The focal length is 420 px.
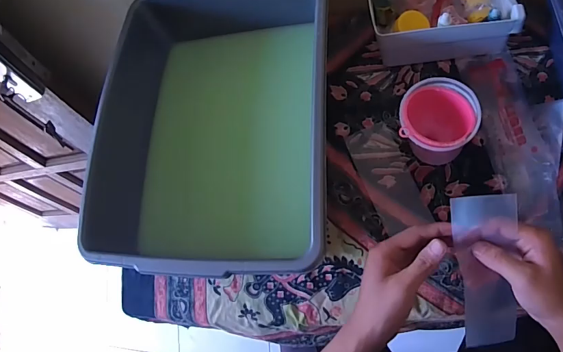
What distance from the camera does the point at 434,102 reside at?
0.444 metres

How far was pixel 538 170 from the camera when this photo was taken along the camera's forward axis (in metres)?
0.434

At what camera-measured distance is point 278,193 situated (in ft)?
1.702

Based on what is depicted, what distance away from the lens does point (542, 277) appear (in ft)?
0.962

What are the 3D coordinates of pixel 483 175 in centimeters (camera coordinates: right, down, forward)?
(24.6, 0.2, 47.3)

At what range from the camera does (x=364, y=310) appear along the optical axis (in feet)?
1.188

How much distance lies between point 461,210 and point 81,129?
67.9cm

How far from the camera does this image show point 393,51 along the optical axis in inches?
20.00

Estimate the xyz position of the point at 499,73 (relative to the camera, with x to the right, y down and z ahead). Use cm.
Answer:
(29.0, -13.8, 49.9)

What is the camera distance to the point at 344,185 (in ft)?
1.667

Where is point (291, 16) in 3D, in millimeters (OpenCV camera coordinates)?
(8, -226, 576)

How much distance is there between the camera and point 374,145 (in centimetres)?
52.3

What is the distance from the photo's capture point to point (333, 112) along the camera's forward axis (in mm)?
548
